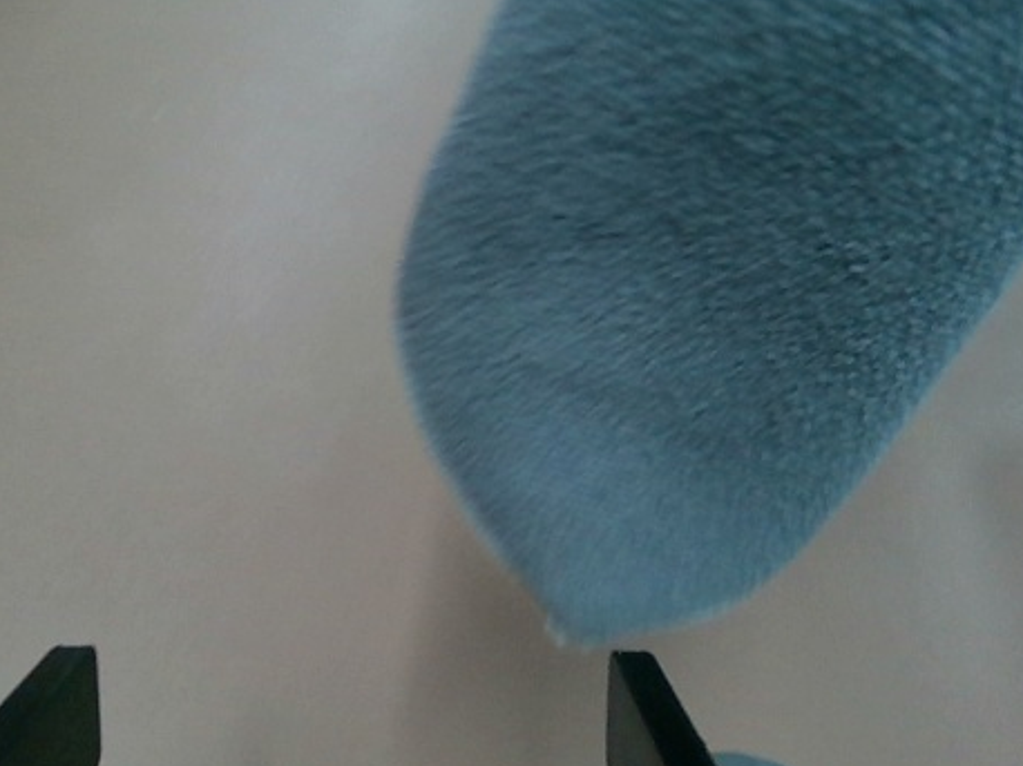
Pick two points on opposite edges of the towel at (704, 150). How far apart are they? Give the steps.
Physical size ≈ 9.8 cm
Endpoints: (488, 42), (997, 297)
Size in pixels = √((997 - 488)² + (297 - 42)²) = 569 px
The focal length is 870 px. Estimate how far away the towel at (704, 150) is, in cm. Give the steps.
Depth = focal length × physical size / size in pixels = 870 × 9.8 / 569 = 15.0 cm
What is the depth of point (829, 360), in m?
0.163
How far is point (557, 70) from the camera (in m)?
0.145
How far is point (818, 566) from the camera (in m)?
0.399
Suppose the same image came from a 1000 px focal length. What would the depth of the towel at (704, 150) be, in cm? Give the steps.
Depth = focal length × physical size / size in pixels = 1000 × 9.8 / 569 = 17.2 cm
